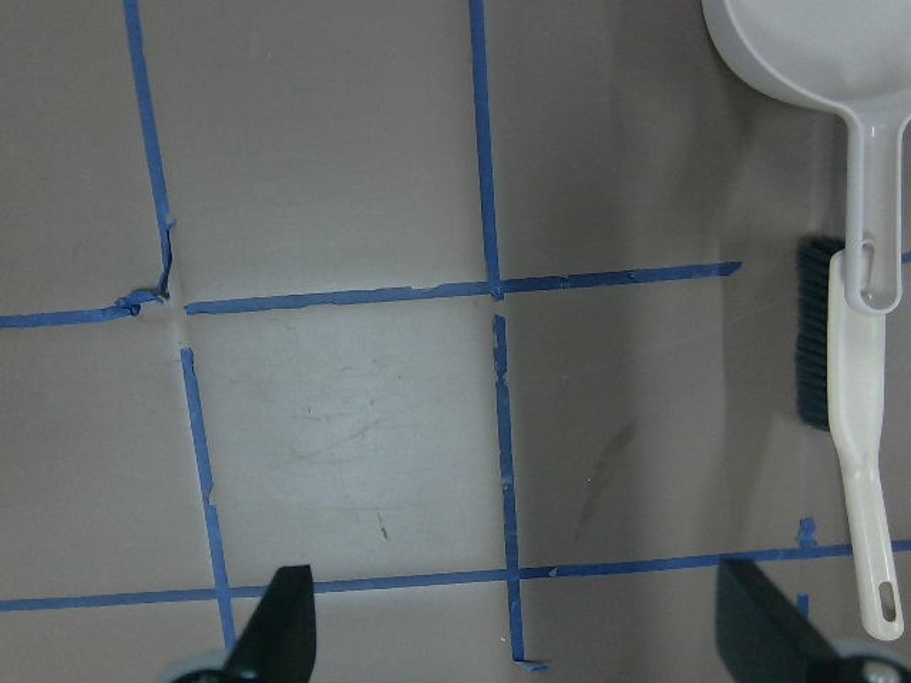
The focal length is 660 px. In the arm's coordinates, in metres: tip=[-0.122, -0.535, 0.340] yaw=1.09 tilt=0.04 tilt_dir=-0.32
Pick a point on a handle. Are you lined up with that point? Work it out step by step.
Handle: at (874, 138)
Going straight down, the gripper lands at: (475, 348)
Offset right in the image ≈ 0.249 m
Offset up in the image ≈ 0.140 m
Image right, in the arm's axes = (cos(yaw), sin(yaw)) = (cos(1.09), sin(1.09)) = (0.462, 0.887)
Image up, in the arm's axes = (-sin(yaw), cos(yaw)) = (-0.887, 0.462)
Move = offset right · image right + offset up · image up = 0.249 · (0.462, 0.887) + 0.140 · (-0.887, 0.462) = (-0.009, 0.286) m
New position = tip + move = (-0.122, -0.535) + (-0.009, 0.286) = (-0.131, -0.249) m
Distance to move = √((-0.009)² + 0.286²) = 0.286 m
Lined up (within 0.02 m)? 0.286 ≥ 0.02, so no
